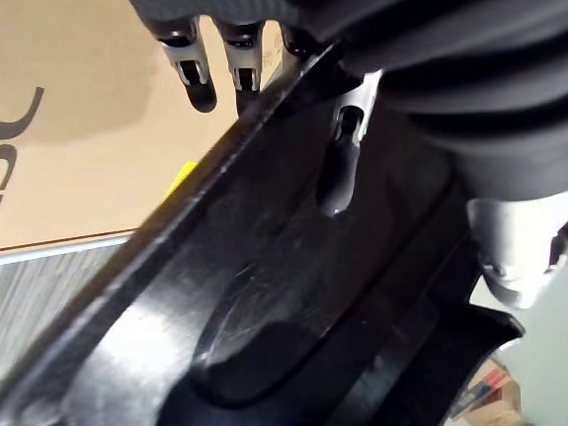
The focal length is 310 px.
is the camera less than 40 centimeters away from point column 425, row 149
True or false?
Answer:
True.
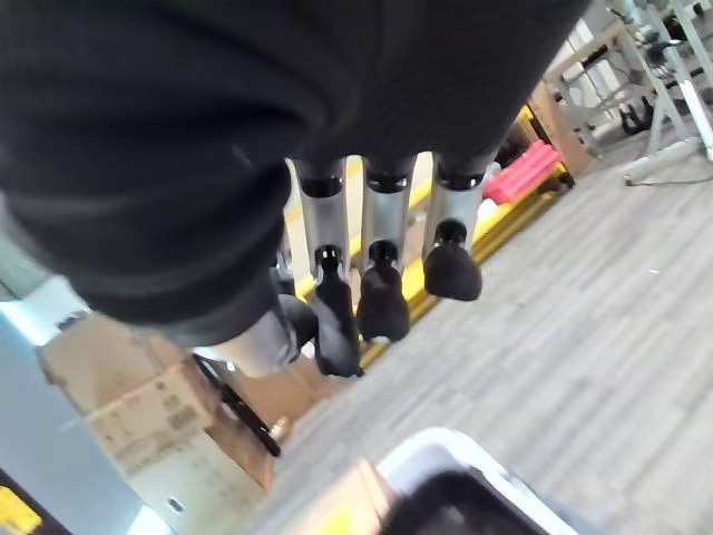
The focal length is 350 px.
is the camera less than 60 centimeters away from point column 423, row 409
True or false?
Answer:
False.
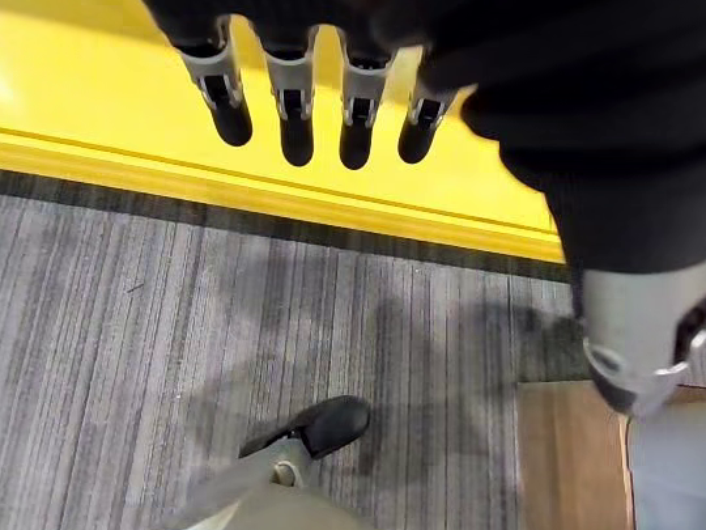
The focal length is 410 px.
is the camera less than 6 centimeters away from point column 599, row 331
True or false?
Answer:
False.
